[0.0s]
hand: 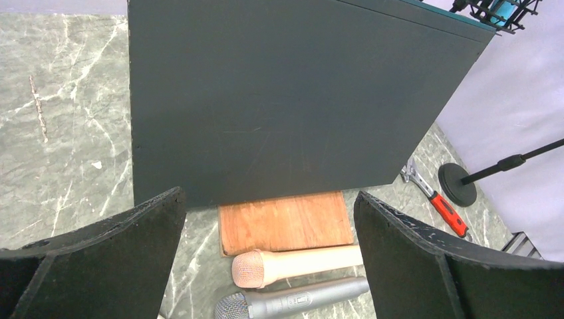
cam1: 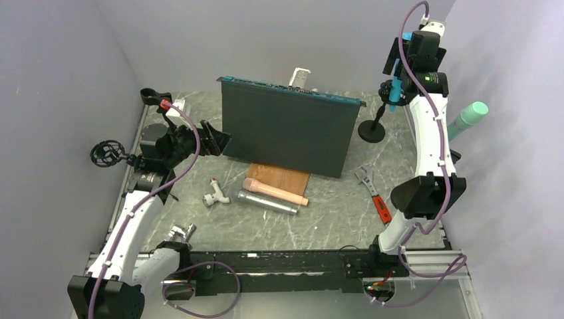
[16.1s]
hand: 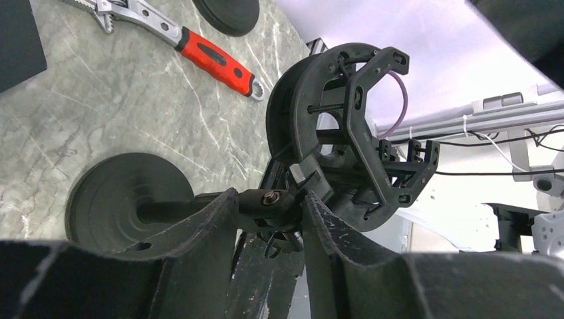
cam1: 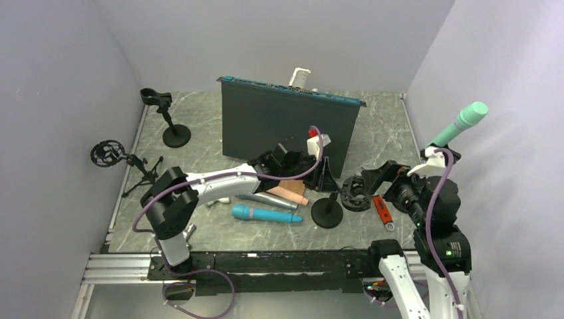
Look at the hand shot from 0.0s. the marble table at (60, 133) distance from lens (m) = 0.372
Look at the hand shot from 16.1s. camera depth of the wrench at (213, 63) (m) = 0.333
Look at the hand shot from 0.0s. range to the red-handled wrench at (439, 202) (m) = 0.610
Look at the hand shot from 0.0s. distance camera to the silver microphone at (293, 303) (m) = 0.371
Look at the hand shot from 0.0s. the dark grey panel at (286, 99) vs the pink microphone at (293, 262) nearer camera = dark grey panel
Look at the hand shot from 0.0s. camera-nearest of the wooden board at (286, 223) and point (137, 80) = point (137, 80)
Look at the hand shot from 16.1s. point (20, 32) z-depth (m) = 0.165
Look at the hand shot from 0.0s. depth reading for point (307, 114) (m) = 0.346
